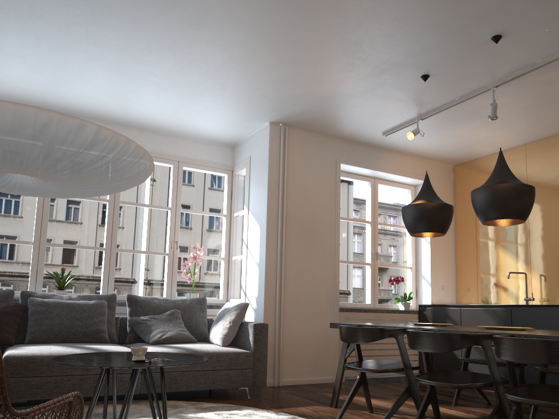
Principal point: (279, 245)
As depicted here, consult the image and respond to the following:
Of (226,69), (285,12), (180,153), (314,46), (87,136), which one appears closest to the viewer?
(87,136)

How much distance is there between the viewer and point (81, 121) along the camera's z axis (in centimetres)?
229

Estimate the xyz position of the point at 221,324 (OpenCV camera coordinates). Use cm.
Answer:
(-54, 73, 445)

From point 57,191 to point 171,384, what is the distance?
69.6 inches

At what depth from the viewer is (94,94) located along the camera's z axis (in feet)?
15.3

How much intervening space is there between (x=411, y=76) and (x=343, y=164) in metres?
1.65

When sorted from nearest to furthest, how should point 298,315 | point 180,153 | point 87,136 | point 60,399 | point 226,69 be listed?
point 60,399 < point 87,136 < point 226,69 < point 298,315 < point 180,153

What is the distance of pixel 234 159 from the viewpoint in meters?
6.02

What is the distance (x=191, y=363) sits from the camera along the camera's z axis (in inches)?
102

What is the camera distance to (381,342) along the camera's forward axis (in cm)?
566

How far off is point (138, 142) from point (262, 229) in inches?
69.6

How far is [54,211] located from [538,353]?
59842 mm

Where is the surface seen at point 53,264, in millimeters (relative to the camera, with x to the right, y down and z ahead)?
(-25571, 2102, 54686)

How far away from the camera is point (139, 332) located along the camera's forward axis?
4399 mm

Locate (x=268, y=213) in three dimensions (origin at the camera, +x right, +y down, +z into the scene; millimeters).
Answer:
(-119, -347, 5112)

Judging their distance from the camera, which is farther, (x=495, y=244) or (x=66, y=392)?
(x=495, y=244)

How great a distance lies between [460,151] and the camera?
602cm

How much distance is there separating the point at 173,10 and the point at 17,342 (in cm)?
294

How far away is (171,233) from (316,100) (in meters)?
2.22

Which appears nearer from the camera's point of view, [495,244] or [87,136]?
[87,136]

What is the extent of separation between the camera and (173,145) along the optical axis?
18.6 feet

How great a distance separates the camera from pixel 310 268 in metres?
5.30

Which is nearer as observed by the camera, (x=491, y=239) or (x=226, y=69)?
(x=226, y=69)
